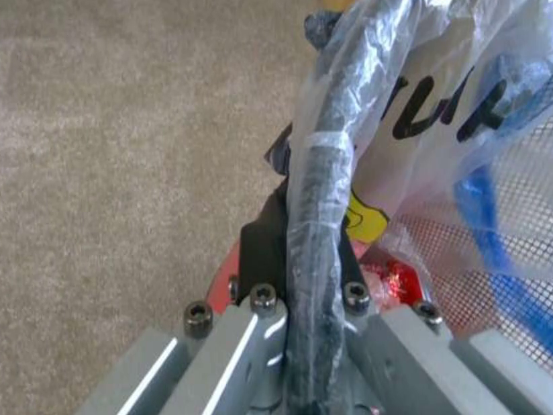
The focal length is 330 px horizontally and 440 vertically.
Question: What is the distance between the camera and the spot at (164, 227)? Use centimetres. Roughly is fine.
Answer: 48 cm

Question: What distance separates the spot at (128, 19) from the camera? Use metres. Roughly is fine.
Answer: 0.61 m

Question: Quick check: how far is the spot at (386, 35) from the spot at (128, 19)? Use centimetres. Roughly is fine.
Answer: 64 cm

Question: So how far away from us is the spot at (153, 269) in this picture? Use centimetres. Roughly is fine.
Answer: 45 cm

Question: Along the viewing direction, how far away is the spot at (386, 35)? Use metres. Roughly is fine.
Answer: 0.11 m

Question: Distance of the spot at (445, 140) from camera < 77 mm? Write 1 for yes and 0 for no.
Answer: 0

